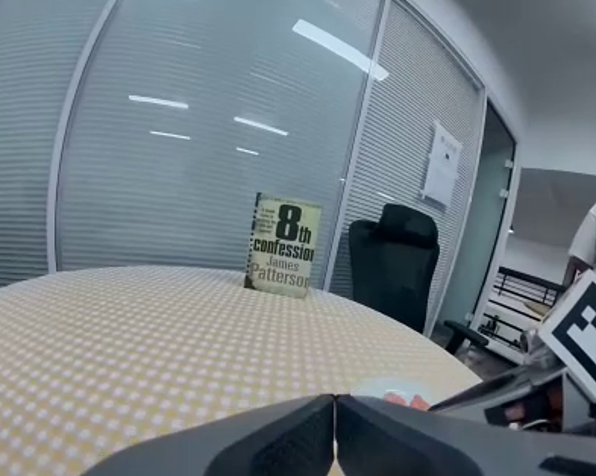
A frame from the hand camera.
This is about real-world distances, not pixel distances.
Distance of the spot at pixel <463, 252> relative to the spot at pixel <187, 252>?
Around 95.6 inches.
What distance is the spot at pixel <188, 363> from the camera at?
It's 10.1 inches away.
Report the depth value at the spot at pixel <187, 252>.
About 30.8 inches from the camera.
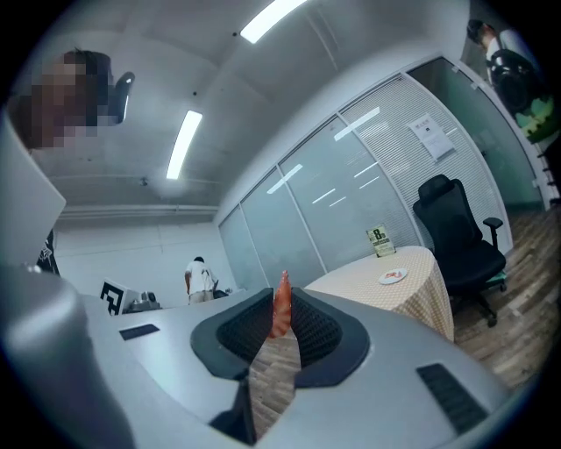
Distance of the spot at pixel <252, 153> relative to the spot at pixel <197, 290>?
Around 96.0 inches.
What distance is the spot at pixel <192, 251> from the camera at?
It's 98.8 inches away.
Report the depth value at the spot at pixel <252, 153>.
About 86.8 inches from the camera.
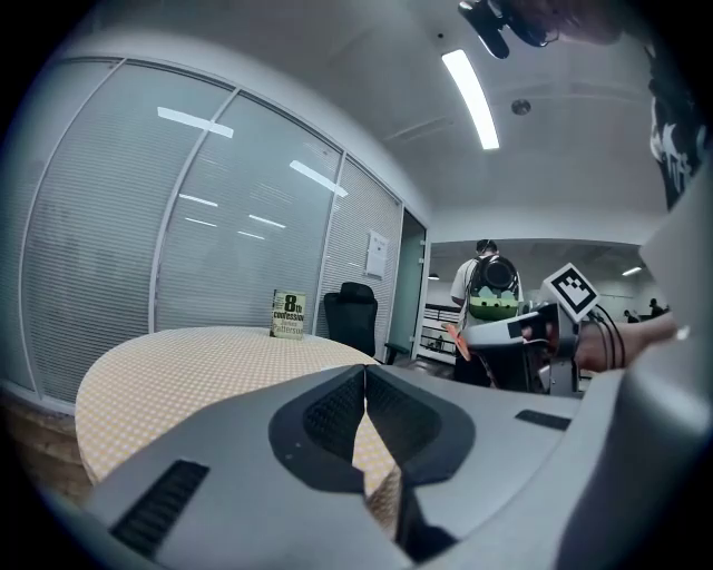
Distance of the spot at pixel <410, 130> relative to the spot at pixel <322, 361>?
Around 107.2 inches.
What distance is the spot at pixel <322, 361> from the camera at?
It's 24.4 inches away.
Report the depth value at the spot at pixel <410, 130>.
About 67.7 inches from the camera.
